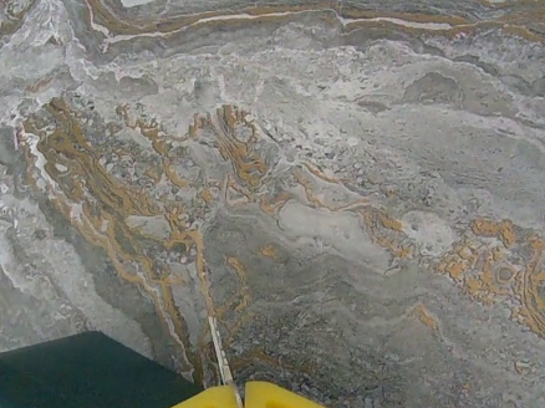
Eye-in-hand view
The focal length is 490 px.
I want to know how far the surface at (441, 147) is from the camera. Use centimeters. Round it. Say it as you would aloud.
Sixteen centimetres
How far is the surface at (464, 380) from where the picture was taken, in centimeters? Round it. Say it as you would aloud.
Fifteen centimetres
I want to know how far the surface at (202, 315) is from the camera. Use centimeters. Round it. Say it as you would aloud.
Sixteen centimetres
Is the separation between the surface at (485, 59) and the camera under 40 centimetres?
Yes
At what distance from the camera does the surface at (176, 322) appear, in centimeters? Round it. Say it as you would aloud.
Sixteen centimetres
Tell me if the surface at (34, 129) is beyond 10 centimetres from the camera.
Yes
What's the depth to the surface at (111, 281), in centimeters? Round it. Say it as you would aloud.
Seventeen centimetres
